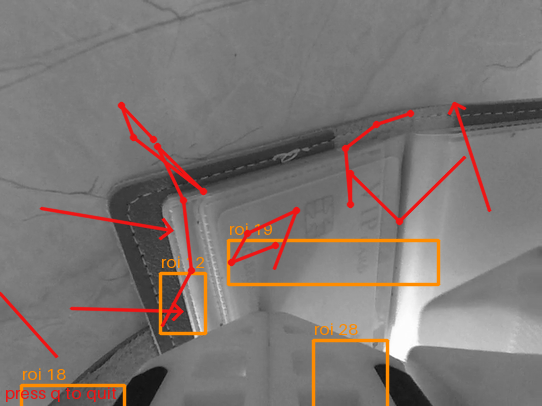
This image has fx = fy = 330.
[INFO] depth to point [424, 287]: 11.1 cm
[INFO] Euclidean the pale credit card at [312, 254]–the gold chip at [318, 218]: 1.0 cm
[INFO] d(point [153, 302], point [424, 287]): 8.6 cm
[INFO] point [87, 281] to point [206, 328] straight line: 3.1 cm
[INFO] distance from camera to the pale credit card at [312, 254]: 9.0 cm
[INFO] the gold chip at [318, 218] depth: 8.7 cm
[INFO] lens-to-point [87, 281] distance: 7.6 cm
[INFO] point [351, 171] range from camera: 8.7 cm
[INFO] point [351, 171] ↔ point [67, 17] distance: 6.8 cm
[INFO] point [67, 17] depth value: 5.6 cm
